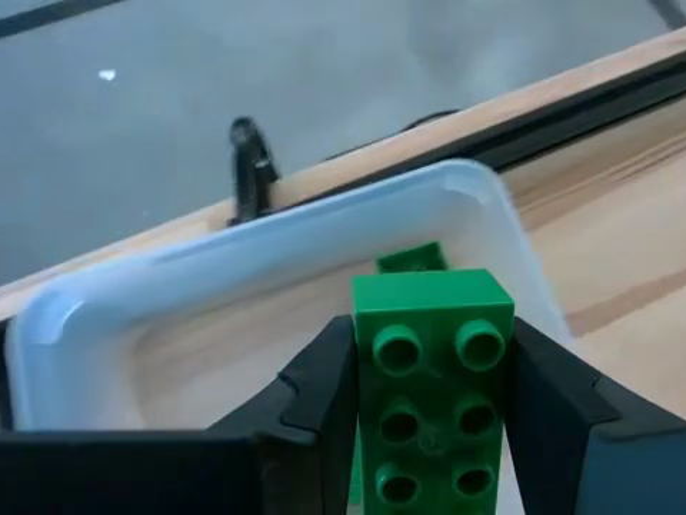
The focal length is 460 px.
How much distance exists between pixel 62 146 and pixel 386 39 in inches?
36.99

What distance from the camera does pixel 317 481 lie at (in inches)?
2.54

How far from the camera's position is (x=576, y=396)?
0.066 m

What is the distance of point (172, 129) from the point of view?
129.8 cm

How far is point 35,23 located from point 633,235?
175.0cm

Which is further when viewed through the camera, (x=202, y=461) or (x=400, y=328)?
(x=400, y=328)

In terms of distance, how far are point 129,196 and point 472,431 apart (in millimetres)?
1301

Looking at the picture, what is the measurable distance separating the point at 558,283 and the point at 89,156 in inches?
53.21

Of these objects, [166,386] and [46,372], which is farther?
[166,386]

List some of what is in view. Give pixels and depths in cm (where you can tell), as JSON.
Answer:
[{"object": "green block", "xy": [432, 375], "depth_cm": 9.1}, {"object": "clear tray", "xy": [255, 308]}]

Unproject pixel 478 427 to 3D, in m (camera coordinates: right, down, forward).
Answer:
(0.028, 0.035, 0.094)

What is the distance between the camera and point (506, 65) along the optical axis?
127.3 centimetres

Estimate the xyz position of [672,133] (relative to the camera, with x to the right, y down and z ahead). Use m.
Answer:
(0.189, -0.071, 0.248)

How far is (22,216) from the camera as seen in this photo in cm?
125.3

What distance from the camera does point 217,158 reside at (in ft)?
4.123

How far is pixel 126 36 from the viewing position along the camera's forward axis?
1416mm

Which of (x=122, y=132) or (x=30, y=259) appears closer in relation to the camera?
(x=30, y=259)

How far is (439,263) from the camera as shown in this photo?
0.749 feet
